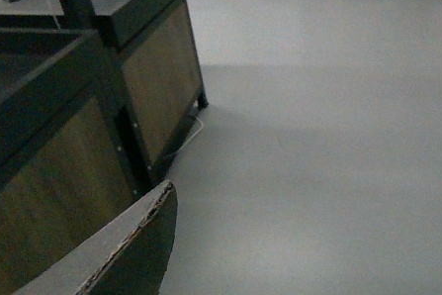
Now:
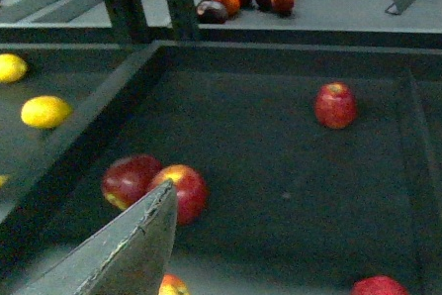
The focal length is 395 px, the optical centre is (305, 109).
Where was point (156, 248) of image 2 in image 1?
on the gripper
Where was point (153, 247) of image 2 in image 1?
on the gripper
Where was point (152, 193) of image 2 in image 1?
on the gripper
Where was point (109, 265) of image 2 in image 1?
on the gripper
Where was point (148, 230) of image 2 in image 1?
on the gripper
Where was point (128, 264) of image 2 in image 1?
on the gripper
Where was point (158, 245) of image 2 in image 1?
on the gripper
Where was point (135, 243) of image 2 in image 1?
on the gripper
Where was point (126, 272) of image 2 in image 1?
on the gripper
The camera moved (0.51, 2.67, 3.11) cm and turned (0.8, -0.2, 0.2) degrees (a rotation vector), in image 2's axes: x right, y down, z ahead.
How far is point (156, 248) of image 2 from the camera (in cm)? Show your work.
Match in image 1: it moves with the camera, so can't triangulate
Estimated depth ≈ 8.7 cm
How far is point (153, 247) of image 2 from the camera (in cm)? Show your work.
Match in image 1: it moves with the camera, so can't triangulate
Estimated depth ≈ 8.5 cm
